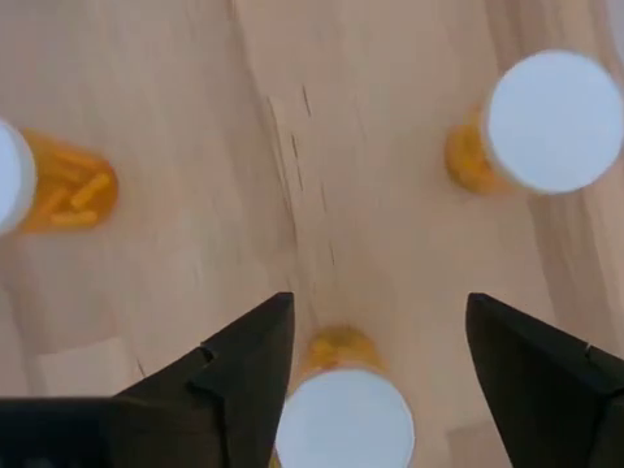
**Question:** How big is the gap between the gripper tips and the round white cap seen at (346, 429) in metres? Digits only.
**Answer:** 0.052

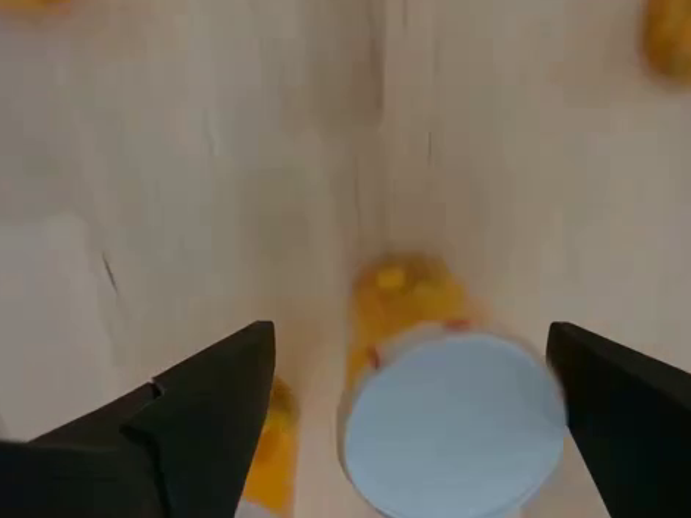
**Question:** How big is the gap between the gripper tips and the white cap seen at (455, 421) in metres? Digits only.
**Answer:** 0.022

